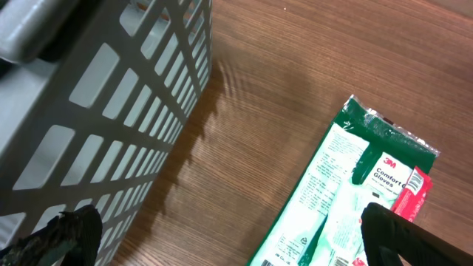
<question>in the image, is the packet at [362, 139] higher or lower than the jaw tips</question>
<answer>higher</answer>
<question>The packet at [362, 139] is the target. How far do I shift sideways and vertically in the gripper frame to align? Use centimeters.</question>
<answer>right: 16.8cm, down: 7.5cm</answer>
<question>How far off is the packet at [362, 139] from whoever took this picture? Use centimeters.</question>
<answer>32.0cm</answer>
